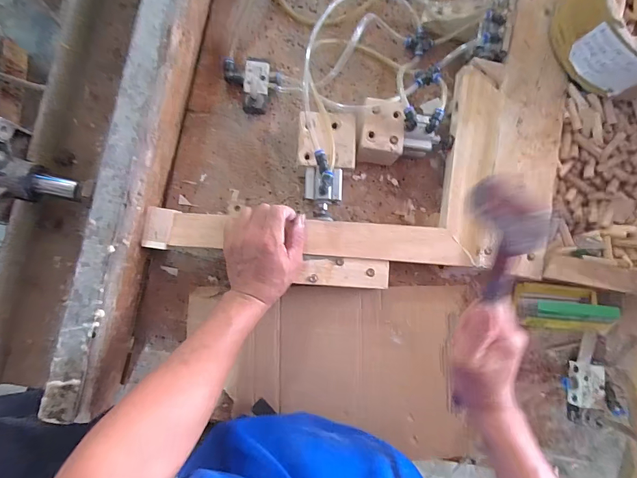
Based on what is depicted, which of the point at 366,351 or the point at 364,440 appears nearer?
the point at 364,440

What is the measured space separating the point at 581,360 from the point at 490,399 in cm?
31.0

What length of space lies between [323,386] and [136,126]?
452 mm

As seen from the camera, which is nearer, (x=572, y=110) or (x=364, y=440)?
(x=364, y=440)

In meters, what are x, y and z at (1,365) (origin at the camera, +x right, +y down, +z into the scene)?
(-0.452, 0.181, 0.532)

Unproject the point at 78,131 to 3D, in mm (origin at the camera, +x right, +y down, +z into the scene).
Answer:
(-376, -169, 586)

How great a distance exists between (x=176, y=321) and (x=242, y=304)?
0.524ft

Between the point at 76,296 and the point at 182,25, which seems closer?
the point at 76,296

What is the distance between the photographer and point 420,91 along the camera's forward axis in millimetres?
624

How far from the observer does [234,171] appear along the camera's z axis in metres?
0.583

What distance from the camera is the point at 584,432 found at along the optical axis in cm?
59.3

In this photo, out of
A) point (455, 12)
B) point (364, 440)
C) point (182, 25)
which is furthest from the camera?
point (455, 12)

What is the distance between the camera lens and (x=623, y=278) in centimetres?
54.0

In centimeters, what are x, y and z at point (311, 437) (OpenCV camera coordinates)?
(-0.7, 21.7, 40.9)

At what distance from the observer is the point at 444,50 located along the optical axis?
23.94 inches

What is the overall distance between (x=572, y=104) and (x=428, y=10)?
0.890ft

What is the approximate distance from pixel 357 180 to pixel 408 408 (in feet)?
1.203

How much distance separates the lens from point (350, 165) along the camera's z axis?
535mm

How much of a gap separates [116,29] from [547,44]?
0.684 meters

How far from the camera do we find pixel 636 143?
0.581 meters

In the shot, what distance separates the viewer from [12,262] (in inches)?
20.55

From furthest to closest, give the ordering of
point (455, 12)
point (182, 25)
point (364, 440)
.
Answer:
point (455, 12) > point (182, 25) > point (364, 440)

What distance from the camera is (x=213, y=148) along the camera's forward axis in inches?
22.89
